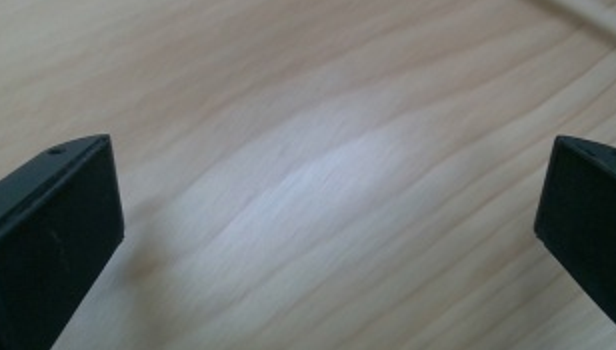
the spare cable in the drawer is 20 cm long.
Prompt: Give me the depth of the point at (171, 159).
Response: approximately 116 mm

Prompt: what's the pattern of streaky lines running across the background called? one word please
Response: grain

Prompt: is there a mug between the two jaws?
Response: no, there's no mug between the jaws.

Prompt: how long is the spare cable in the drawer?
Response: the spare cable is 20 cm long.

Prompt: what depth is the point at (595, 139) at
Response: approximately 125 mm

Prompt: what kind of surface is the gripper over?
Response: a pale wooden surface

